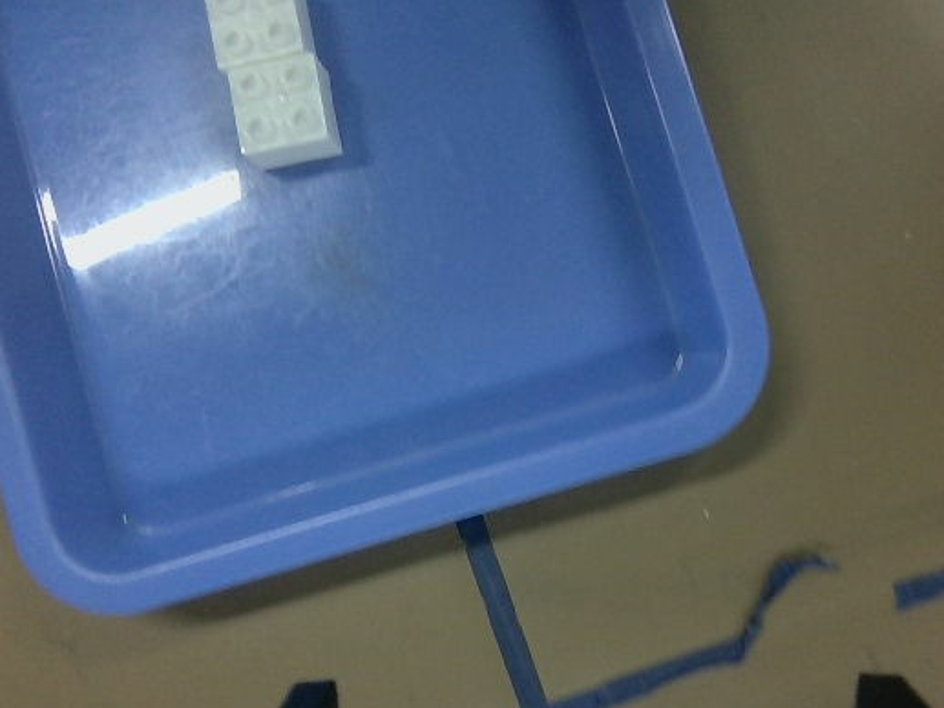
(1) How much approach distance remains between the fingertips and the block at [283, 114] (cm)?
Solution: 15.6 centimeters along the approach axis.
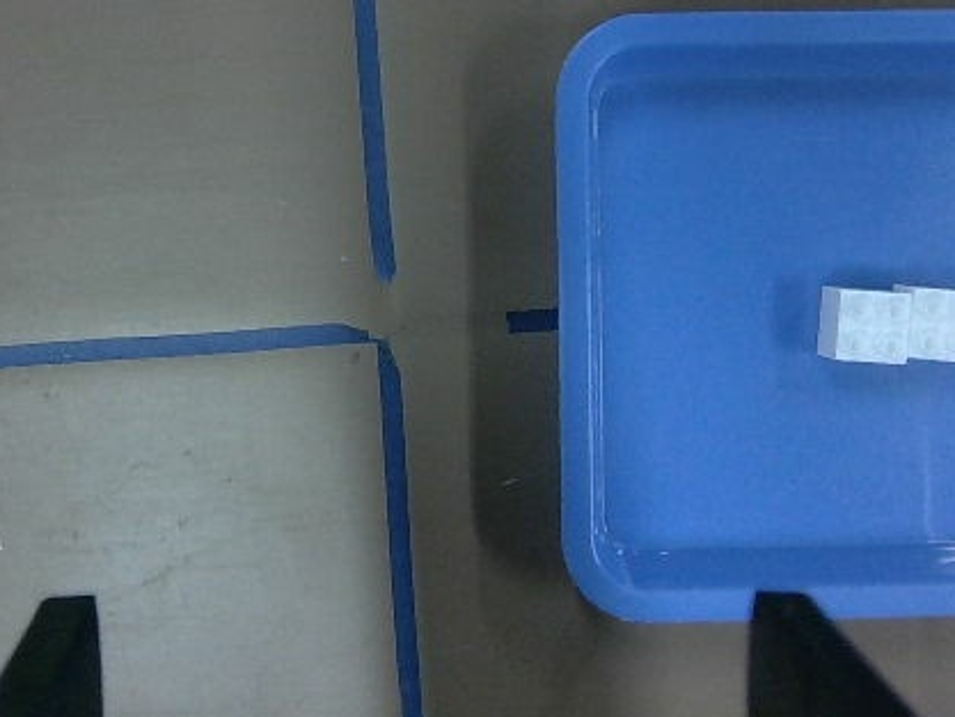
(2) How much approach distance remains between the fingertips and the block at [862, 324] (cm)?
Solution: 31.3 centimeters along the approach axis.
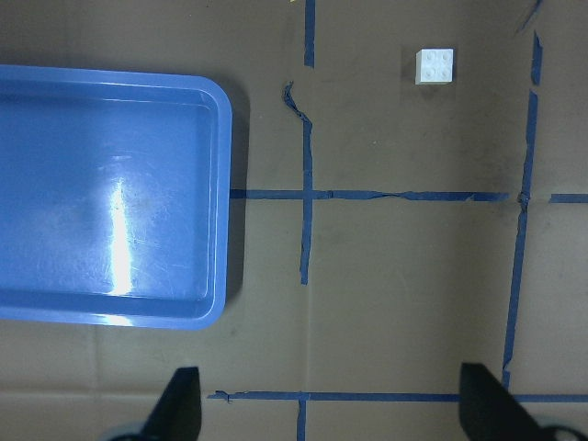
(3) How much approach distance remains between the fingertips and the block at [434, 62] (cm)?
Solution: 28.8 centimeters along the approach axis.
